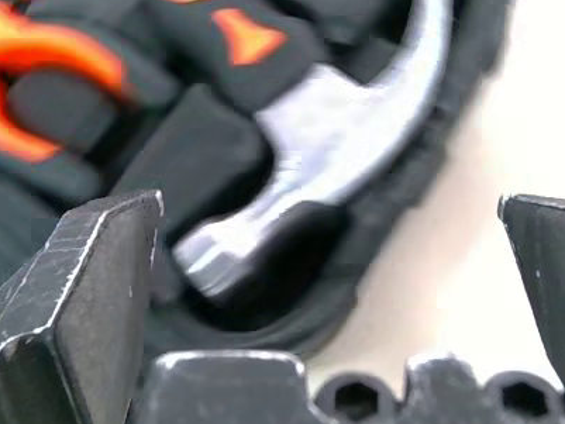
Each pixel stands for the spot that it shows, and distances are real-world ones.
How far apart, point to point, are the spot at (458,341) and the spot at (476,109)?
6.6 centimetres

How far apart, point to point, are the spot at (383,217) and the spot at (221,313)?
4.4 centimetres

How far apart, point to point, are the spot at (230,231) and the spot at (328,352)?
3.9 centimetres

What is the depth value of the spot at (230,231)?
13.7 centimetres

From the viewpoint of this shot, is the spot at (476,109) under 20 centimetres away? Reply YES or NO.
YES

